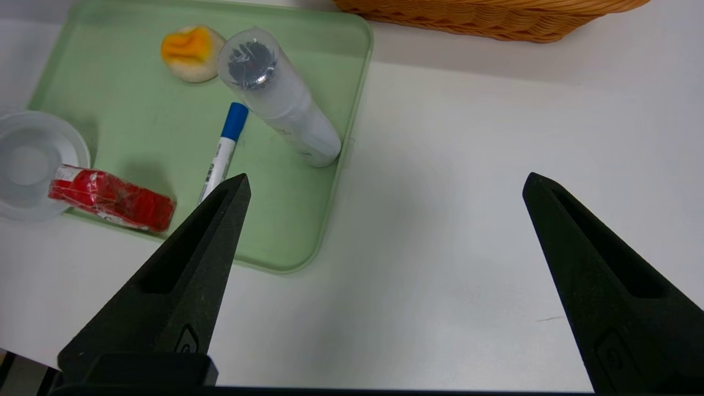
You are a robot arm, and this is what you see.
distance camera to the spot at (209, 123) - 0.374 meters
the spot at (51, 174)–the spot at (23, 221) distance - 0.059 meters
the spot at (51, 174) z-depth - 0.390 meters
the spot at (23, 221) depth (from camera) - 0.385 meters
the spot at (161, 73) z-depth - 0.400 meters
